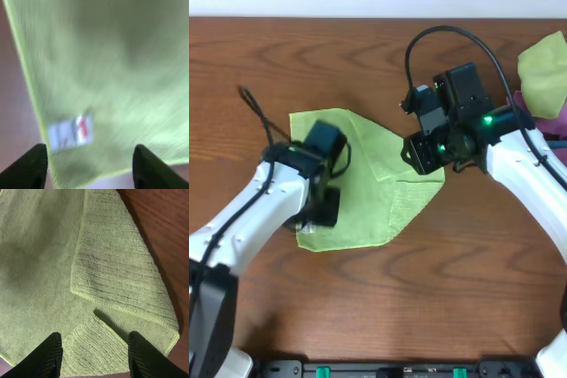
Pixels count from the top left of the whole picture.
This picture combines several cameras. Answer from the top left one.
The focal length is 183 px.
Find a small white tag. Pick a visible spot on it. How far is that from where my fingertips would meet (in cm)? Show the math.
Where the fingertips would meet: at (86, 153), depth ≈ 9.5 cm
Small white tag: at (70, 133), depth ≈ 15.6 cm
Ahead = object depth − fingertip depth = 15.6 − 9.5 = 6.1 cm
Right of the fingertips ≈ -1.5 cm
Down from the fingertips ≈ 0.4 cm
Total distance = √(ahead² + right² + down²) = √(6.1² + (-1.5)² + 0.4²) = 6.3 cm
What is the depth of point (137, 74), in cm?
13.5
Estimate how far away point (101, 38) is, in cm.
12.7
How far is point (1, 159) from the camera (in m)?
0.171
